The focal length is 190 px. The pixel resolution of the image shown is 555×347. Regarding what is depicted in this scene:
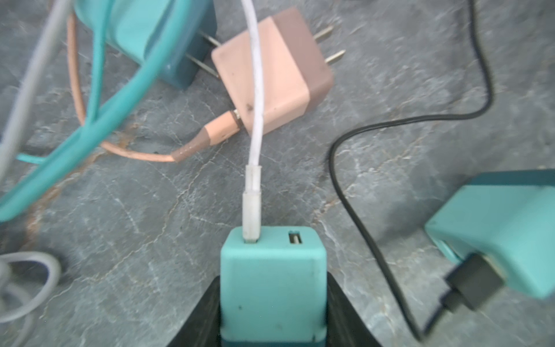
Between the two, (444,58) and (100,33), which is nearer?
(100,33)

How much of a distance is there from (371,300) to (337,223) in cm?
4.3

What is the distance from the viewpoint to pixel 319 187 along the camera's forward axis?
109 millimetres

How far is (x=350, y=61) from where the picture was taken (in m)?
0.115

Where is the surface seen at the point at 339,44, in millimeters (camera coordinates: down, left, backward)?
(-71, -41, -115)

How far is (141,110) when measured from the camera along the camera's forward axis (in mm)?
110

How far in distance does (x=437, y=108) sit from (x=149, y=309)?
194 mm

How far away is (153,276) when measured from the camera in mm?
105

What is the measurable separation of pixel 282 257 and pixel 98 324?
11.2 cm

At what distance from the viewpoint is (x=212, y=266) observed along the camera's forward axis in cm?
10.5

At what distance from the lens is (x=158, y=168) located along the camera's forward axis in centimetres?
10.9

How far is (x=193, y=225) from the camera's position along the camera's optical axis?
0.350 feet

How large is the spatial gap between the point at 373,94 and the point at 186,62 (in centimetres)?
10.4

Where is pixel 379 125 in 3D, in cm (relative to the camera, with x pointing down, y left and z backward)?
(-2.5, -6.2, -11.0)

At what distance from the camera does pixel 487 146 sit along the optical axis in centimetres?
11.3

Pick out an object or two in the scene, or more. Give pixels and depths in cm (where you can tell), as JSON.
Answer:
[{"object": "table", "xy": [150, 210], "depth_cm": 10.7}, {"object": "white cable", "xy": [255, 120]}, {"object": "teal plug", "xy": [272, 300]}, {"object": "pink charger", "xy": [270, 71], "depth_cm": 8.6}]
